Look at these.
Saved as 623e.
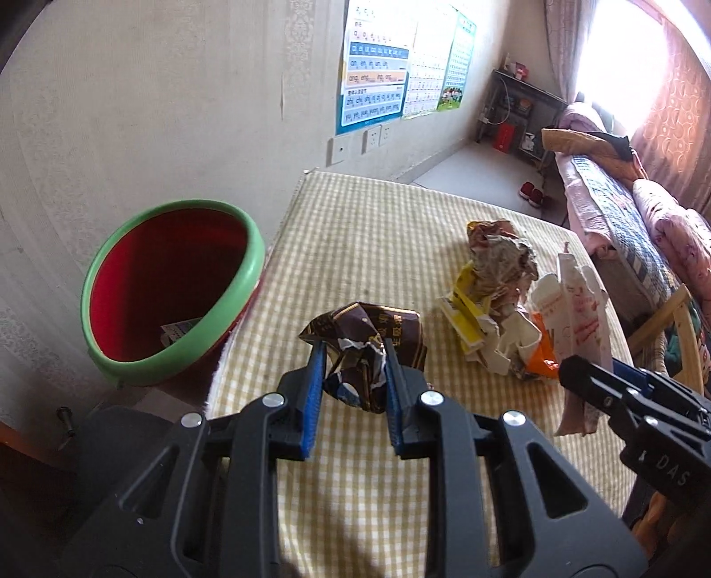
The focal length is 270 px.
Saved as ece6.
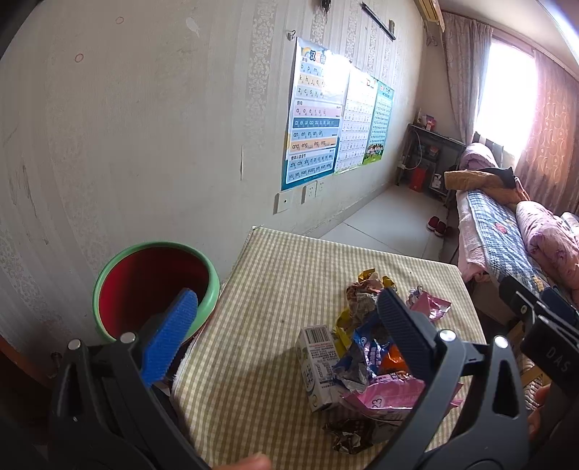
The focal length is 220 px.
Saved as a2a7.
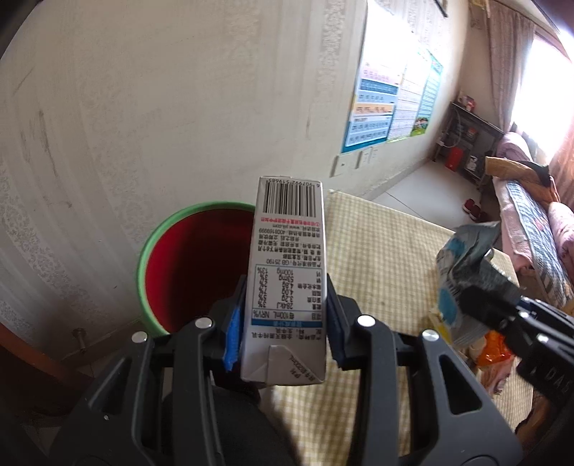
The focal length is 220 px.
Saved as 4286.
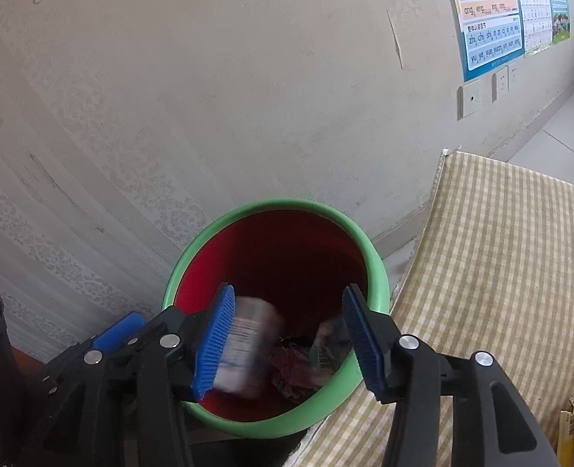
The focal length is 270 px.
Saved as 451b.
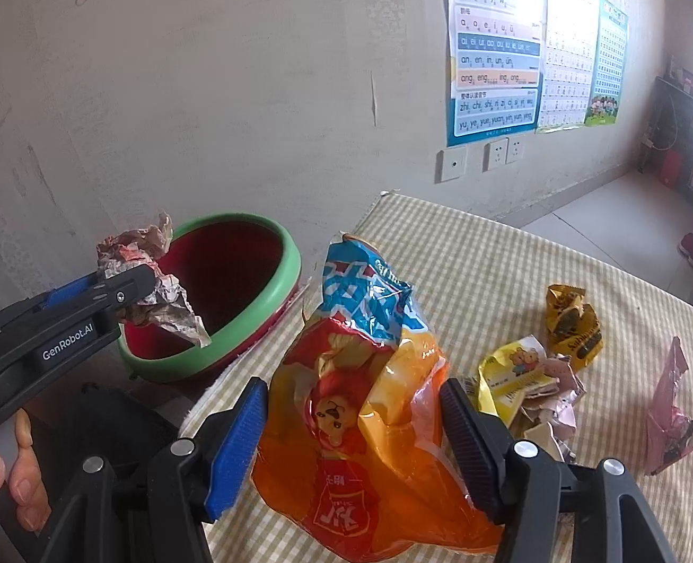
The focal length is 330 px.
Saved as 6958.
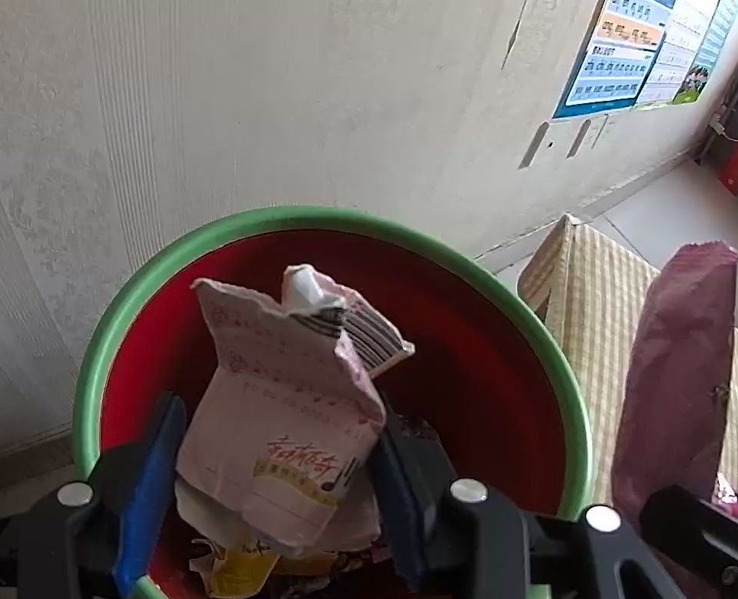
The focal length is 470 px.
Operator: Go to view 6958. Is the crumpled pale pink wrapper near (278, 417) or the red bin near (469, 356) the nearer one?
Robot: The crumpled pale pink wrapper.
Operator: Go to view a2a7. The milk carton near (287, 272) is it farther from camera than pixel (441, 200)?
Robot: No.
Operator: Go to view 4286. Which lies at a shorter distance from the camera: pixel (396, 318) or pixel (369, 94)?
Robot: Pixel (396, 318).
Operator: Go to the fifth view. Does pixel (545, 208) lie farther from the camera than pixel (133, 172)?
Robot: Yes.
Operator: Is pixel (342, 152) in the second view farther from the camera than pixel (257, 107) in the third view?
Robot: Yes.
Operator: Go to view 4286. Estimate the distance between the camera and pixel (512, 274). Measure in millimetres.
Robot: 172 mm.
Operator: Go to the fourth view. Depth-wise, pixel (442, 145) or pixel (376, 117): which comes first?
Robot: Pixel (376, 117).
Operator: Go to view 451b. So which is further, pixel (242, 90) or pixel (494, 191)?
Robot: Pixel (494, 191).
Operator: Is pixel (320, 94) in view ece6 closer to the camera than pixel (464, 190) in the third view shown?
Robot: Yes.
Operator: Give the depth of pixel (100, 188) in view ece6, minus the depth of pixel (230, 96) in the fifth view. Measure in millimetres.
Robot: -79 mm.
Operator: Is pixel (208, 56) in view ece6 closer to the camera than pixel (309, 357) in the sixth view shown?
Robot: No.
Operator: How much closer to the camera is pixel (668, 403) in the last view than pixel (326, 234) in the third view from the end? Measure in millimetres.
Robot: 167 mm.
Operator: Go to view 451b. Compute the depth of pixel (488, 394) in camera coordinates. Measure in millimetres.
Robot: 199 mm.
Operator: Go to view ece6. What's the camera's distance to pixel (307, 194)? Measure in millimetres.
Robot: 1010 mm.
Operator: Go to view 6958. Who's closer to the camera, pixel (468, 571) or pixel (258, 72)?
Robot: Pixel (468, 571).
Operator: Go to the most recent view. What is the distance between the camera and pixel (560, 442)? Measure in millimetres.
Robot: 215 mm.
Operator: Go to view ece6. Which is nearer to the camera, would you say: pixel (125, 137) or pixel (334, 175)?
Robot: Pixel (125, 137).
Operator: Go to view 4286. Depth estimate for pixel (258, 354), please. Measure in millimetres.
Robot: 273 mm.
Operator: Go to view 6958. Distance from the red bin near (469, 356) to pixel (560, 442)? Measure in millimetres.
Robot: 89 mm.
